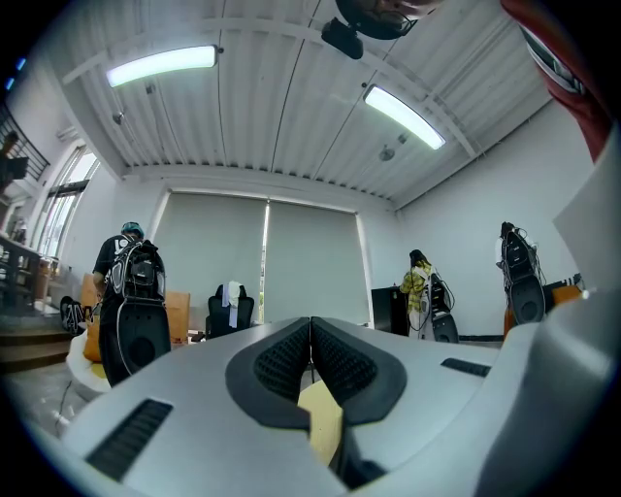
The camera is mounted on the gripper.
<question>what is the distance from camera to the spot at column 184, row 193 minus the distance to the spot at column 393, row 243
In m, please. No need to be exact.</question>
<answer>Roughly -1.0 m.</answer>
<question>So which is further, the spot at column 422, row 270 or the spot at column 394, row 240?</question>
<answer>The spot at column 394, row 240.</answer>
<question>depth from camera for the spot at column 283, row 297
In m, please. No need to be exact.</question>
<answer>Roughly 2.2 m.</answer>
